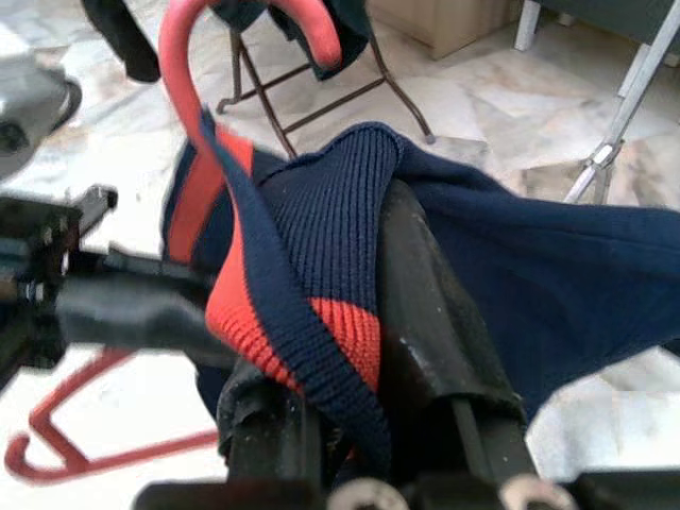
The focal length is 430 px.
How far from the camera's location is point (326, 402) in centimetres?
6.4

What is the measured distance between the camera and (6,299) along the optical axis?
162 millimetres

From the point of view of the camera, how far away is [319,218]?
0.209 feet

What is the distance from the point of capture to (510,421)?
7.3 centimetres

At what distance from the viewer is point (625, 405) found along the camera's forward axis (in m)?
0.807

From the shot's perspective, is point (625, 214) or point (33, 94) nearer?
point (625, 214)

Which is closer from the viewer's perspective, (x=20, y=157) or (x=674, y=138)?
(x=20, y=157)

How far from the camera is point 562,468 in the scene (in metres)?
0.759

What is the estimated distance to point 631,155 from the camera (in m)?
1.151

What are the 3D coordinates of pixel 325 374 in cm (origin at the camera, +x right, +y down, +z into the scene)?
(-0.2, 1.8, 6.3)

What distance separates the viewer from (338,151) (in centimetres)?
7.9

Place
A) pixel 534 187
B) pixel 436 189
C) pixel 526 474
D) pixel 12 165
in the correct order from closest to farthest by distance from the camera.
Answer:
pixel 526 474
pixel 436 189
pixel 12 165
pixel 534 187

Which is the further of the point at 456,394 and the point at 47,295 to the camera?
the point at 47,295

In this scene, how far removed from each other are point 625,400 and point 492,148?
713 mm

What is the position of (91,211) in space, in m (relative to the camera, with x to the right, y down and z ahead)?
(-0.110, -0.016, 0.189)

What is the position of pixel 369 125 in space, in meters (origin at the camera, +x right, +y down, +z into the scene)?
(0.005, -0.023, 0.081)

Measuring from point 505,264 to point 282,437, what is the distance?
71mm

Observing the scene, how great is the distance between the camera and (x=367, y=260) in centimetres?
6.1

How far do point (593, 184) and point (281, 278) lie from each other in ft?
3.983

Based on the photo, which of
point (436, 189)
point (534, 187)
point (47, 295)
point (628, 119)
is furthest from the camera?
point (534, 187)

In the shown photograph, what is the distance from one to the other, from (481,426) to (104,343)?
153 millimetres

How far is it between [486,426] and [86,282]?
159 mm

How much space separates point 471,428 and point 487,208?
53 mm
